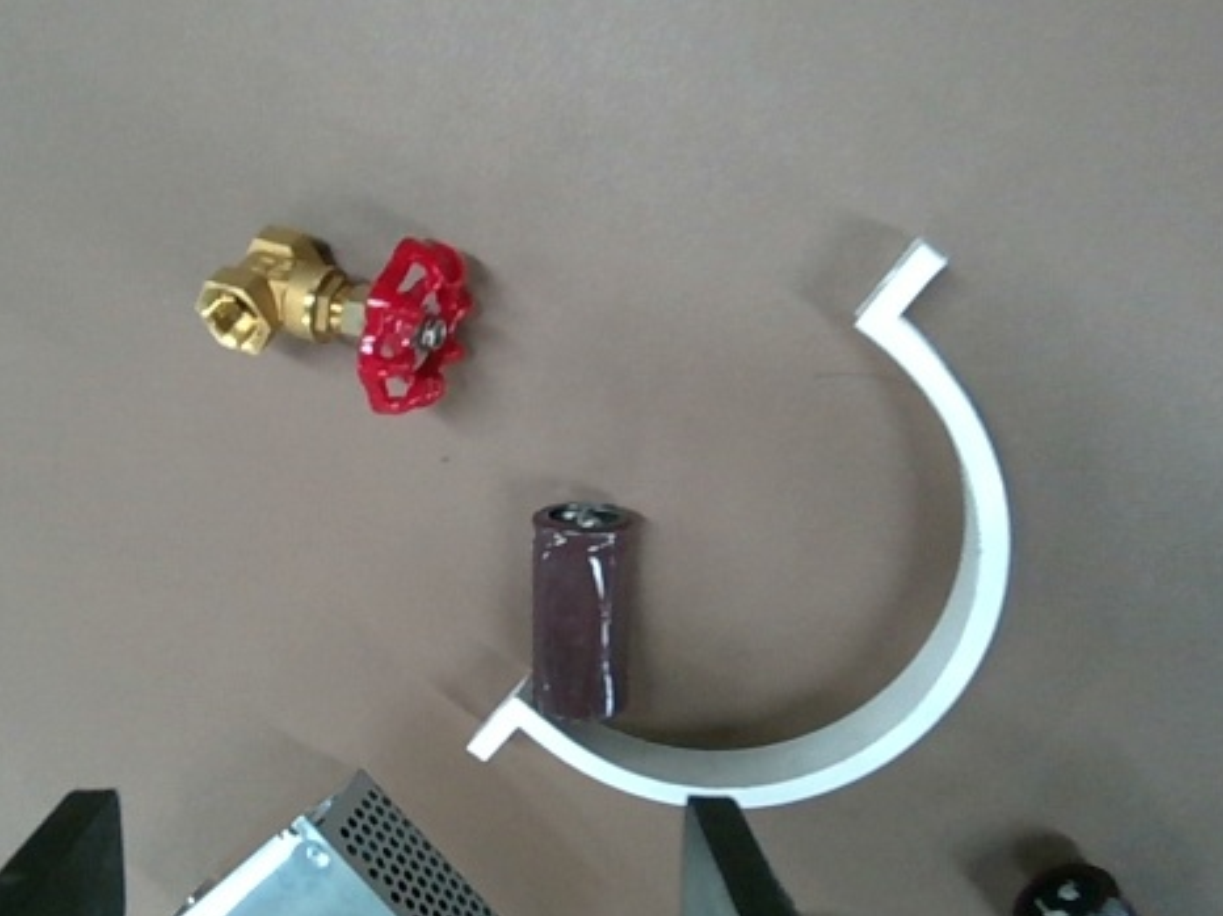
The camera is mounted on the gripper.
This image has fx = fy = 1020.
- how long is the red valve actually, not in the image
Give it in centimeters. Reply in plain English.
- It's 4.8 centimeters long.
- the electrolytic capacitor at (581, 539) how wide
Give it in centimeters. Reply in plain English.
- Best guess: 2.9 centimeters.
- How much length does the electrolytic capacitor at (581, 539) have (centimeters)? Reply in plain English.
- Maybe 6.5 centimeters.
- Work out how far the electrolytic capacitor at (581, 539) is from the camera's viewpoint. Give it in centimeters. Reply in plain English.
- Depth: 29.6 centimeters.
